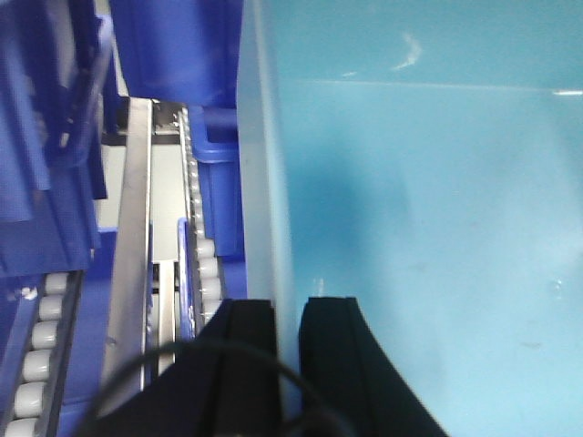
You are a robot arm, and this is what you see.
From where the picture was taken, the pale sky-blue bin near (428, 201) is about 8.4 inches away.
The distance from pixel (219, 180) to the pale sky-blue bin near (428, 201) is 10.4 inches.
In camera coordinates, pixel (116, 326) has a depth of 17.2 inches.
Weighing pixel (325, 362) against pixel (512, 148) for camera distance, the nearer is pixel (325, 362).
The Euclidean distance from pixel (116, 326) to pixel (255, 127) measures 13.7 inches.
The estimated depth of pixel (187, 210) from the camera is 25.2 inches.
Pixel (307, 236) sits 8.5 inches from the camera.
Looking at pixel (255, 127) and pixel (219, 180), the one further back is pixel (219, 180).
